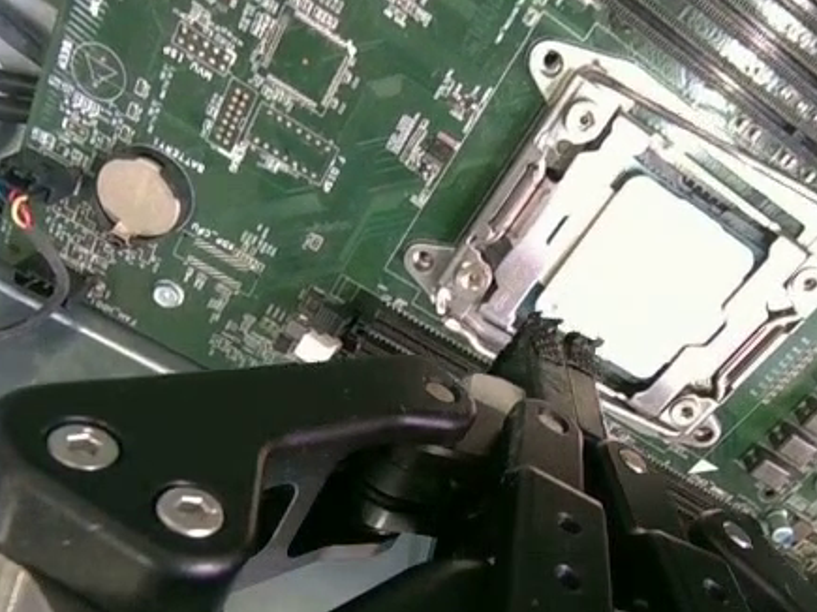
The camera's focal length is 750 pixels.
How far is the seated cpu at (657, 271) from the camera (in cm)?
18.1
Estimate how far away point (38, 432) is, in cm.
6.9
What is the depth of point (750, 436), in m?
0.215
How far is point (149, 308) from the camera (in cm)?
20.1
